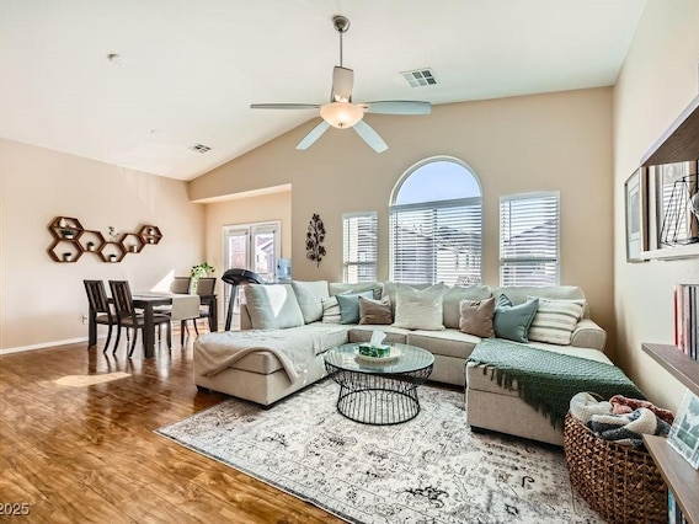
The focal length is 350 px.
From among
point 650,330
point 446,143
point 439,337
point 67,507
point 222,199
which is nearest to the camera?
point 67,507

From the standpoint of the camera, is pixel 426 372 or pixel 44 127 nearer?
pixel 426 372

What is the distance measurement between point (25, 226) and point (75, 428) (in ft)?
12.7

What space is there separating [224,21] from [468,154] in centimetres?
299

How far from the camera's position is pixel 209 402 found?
304 cm

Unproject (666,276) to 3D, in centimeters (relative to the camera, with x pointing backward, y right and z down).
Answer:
(-217, 200, 9)

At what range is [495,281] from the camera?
13.8 ft

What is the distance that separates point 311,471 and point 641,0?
3937 millimetres

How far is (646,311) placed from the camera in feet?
8.36

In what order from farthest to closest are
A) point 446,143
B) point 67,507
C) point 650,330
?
point 446,143, point 650,330, point 67,507

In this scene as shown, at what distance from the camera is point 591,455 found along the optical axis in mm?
1681

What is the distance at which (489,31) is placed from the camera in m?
2.94

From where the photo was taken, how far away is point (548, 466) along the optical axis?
2.06m

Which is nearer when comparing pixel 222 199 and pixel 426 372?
pixel 426 372

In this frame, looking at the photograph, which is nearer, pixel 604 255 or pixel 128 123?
pixel 604 255

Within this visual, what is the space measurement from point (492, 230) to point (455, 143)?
1.22m

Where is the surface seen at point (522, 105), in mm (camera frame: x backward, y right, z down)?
(-4044, 2027, -1838)

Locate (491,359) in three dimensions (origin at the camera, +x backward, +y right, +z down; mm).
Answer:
(-2520, 1037, 713)

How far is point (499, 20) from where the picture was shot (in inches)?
110

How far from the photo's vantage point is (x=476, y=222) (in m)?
4.33

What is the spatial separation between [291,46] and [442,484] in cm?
377

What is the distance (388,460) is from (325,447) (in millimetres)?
428

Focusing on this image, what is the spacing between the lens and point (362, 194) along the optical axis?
16.6 feet
